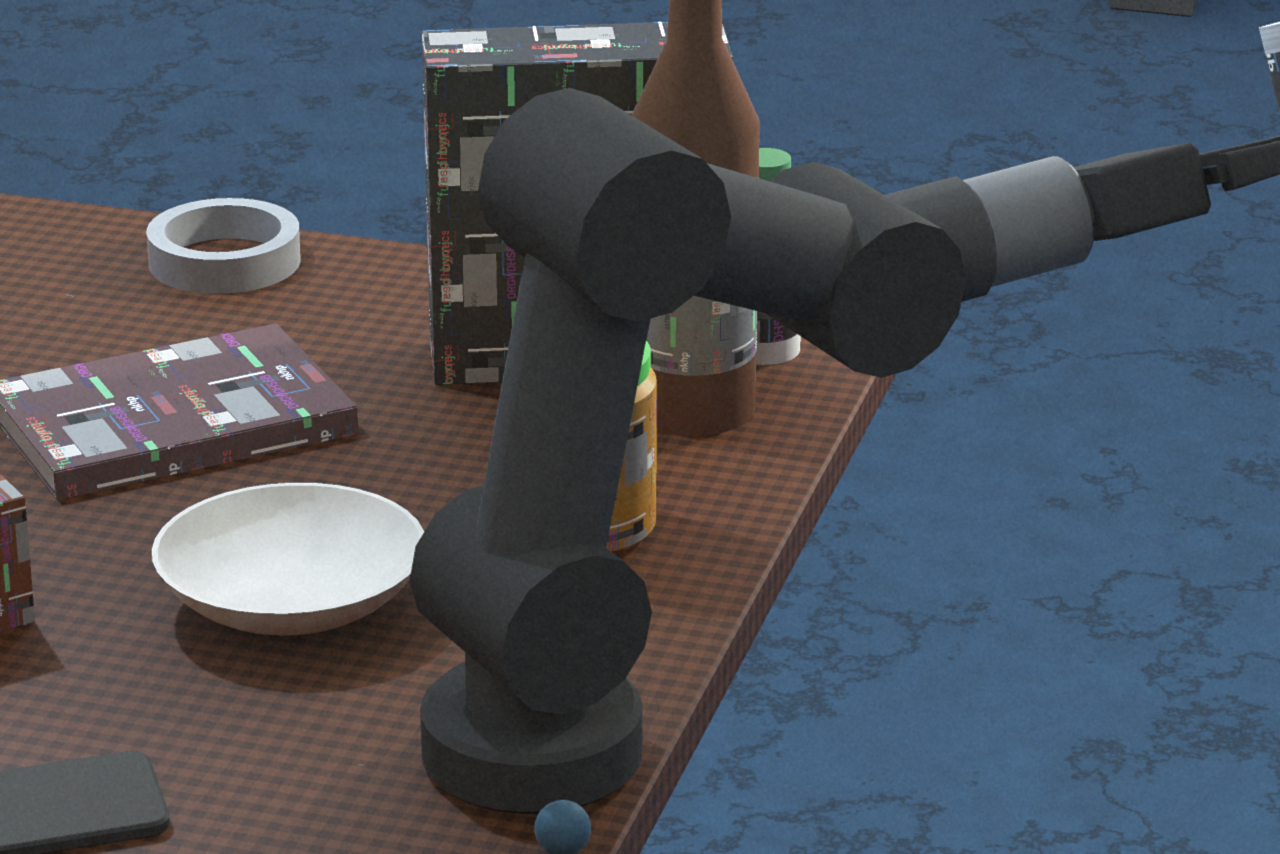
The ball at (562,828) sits 1.9 metres from the camera.
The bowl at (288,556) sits 2.1 metres from the camera.
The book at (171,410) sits 2.3 metres from the camera.
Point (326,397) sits 2.3 metres from the camera.
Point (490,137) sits 2.3 metres from the camera.
